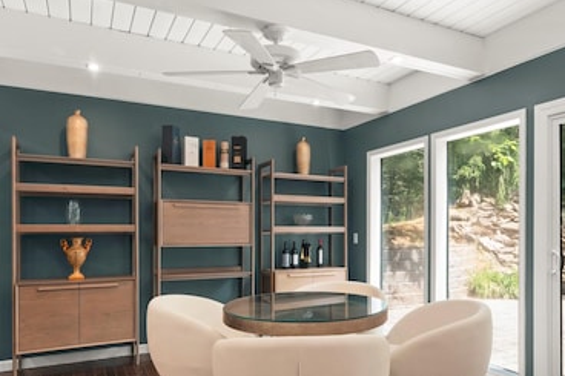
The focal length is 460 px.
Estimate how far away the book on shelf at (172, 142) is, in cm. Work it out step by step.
Edge pixels: (171, 124), (170, 164)
Real size ≈ 38.4 cm
Size in pixels = √((171 − 170)² + (164 − 124)²) = 40 px
Depth = focal length × real size / size in pixels = 460 × 38.4 / 40 = 441.6 cm
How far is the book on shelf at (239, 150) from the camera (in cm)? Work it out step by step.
Edge pixels: (237, 135), (240, 168)
Real size ≈ 34.7 cm
Size in pixels = √((240 − 237)² + (168 − 135)²) = 33 px
Depth = focal length × real size / size in pixels = 460 × 34.7 / 33 = 483.7 cm
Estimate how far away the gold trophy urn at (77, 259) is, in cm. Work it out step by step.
Edge pixels: (76, 237), (76, 281)
Real size ≈ 38.8 cm
Size in pixels = 281 − 237 = 44 px
Depth = focal length × real size / size in pixels = 460 × 38.8 / 44 = 405.6 cm
